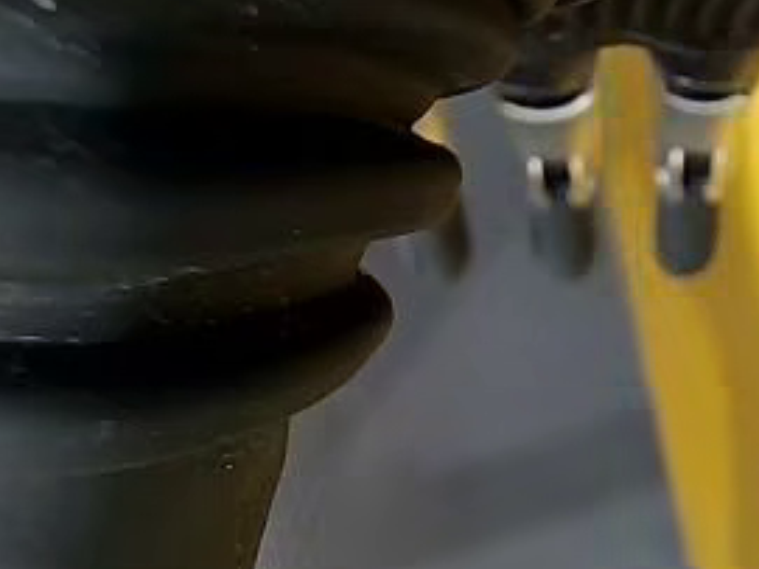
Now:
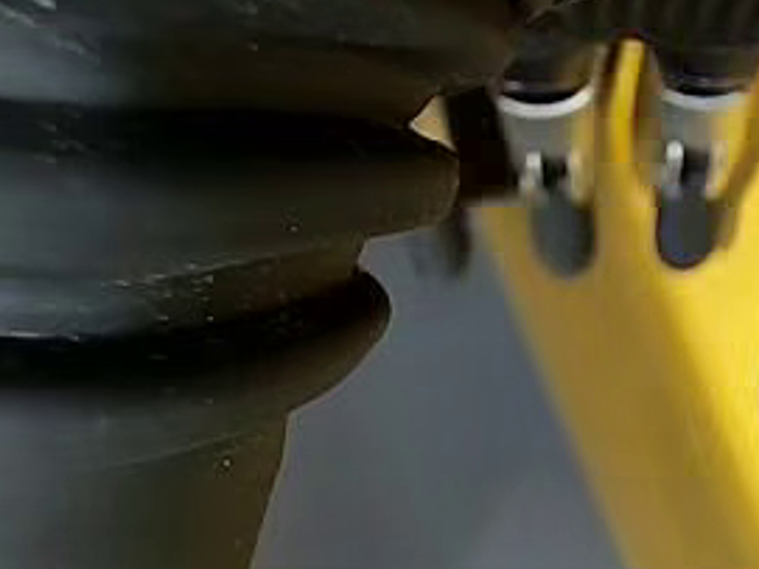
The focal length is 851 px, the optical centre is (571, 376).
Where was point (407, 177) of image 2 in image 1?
on the gripper
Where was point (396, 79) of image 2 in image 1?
on the gripper
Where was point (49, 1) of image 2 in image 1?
on the gripper
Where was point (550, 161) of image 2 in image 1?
on the gripper
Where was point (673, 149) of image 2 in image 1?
on the gripper
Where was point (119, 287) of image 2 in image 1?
on the gripper
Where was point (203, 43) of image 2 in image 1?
on the gripper
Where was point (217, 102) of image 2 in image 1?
on the gripper
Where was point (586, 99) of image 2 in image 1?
on the gripper
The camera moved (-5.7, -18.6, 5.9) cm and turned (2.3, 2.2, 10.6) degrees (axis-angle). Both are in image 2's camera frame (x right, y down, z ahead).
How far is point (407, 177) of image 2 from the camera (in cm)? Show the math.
In image 1: it moves with the camera, so can't triangulate
Depth ≈ 6.2 cm
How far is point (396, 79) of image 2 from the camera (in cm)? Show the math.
In image 1: it moves with the camera, so can't triangulate
Depth ≈ 6.0 cm
